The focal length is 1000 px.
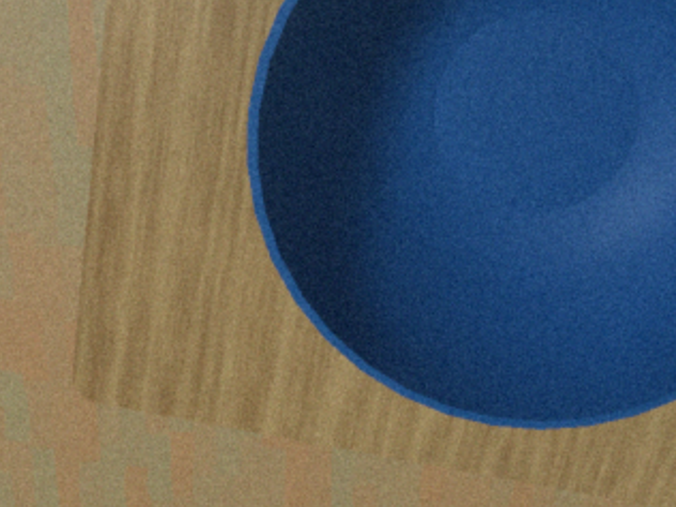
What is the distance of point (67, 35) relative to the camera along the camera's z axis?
34.5cm

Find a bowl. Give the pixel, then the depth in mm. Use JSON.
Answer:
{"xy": [552, 133], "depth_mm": 332}

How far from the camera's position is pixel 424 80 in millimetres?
330

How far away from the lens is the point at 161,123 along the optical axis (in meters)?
0.35

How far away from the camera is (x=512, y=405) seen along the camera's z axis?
0.31 metres
